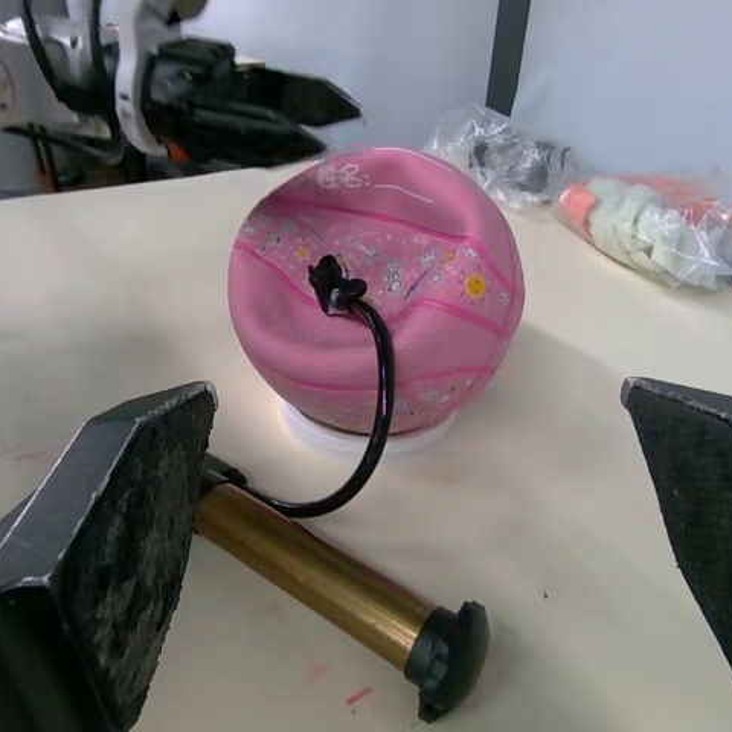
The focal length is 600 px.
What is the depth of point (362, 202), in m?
0.335
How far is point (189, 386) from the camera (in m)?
0.096
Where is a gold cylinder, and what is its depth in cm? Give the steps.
Location: (371, 609)
Opposite edges: (296, 596), (327, 544)
Size in the image = √((327 - 296)² + (596 - 544)²) = 61 px
Real size ≈ 2.6 cm
Depth = focal length × real size / size in the image = 600 × 2.6 / 61 = 25.6 cm
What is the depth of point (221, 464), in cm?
32.6
